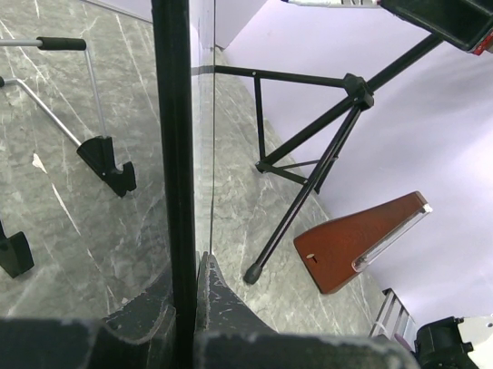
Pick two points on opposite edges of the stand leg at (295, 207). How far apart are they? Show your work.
Actual size ≈ 30.2 cm
Edges: (247, 282), (360, 108)
Size in pixels = √((360 - 247)² + (282 - 108)²) = 207 px
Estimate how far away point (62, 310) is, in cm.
29.2
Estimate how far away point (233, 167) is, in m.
0.609
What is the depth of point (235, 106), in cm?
74.7
